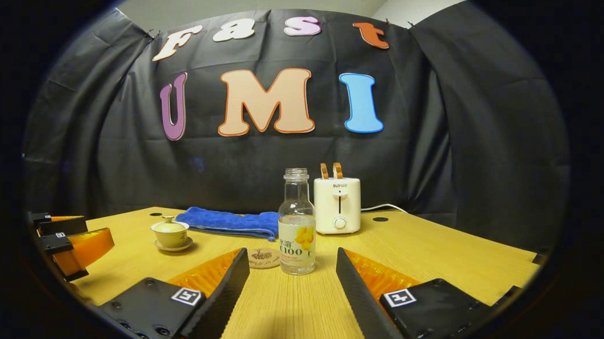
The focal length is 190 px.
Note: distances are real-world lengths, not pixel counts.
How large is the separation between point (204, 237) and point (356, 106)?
2.520 ft

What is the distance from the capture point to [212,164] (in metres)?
0.679

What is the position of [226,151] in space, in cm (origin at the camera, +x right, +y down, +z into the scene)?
(-29.8, -8.1, 68.0)

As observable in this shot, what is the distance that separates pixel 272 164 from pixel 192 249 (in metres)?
0.452

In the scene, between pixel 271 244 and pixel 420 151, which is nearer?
pixel 271 244

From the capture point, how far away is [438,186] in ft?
2.334

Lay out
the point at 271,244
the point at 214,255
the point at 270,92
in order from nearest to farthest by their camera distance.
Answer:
the point at 214,255
the point at 271,244
the point at 270,92

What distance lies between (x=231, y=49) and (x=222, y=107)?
37.2cm

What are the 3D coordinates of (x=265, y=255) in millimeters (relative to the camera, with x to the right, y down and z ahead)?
(-79, 214, 353)

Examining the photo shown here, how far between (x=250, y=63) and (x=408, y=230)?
0.959m

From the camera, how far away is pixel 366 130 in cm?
70.6

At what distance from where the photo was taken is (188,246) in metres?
0.349

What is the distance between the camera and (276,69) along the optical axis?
2.238 ft

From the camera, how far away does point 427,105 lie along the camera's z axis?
0.706m

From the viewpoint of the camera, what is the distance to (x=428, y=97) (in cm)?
70.4

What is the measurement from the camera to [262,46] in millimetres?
675

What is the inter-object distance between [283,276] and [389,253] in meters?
0.237

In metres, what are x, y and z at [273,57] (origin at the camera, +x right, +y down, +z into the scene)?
(-0.128, -0.587, 0.684)

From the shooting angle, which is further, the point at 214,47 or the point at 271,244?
the point at 214,47

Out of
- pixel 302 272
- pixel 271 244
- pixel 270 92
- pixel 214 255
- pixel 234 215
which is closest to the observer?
pixel 302 272

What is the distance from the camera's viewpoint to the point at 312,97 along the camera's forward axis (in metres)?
0.692

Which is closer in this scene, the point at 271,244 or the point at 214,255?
the point at 214,255

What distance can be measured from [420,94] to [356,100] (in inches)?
14.69
